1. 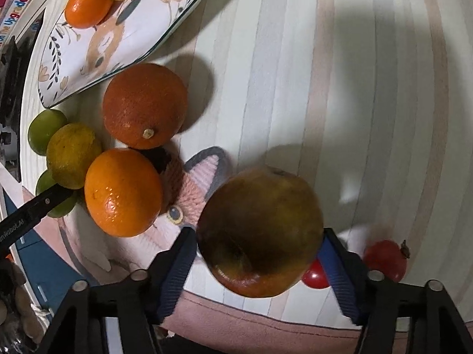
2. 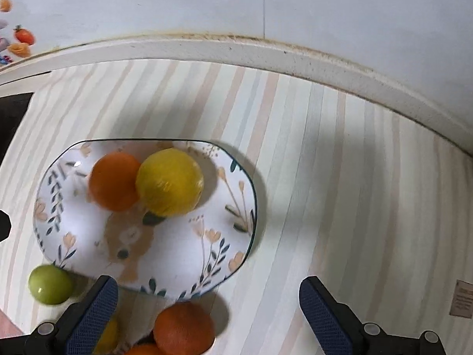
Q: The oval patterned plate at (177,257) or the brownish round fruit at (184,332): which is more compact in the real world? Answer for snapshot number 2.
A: the brownish round fruit
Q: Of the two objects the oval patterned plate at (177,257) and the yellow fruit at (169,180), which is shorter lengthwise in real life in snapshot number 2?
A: the yellow fruit
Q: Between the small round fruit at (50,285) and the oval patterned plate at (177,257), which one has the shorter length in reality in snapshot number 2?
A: the small round fruit
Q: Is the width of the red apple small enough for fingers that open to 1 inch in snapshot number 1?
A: no
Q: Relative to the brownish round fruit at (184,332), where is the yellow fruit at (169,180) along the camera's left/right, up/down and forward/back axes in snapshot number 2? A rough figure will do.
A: 0 inches left, then 5 inches up, then 1 inch forward
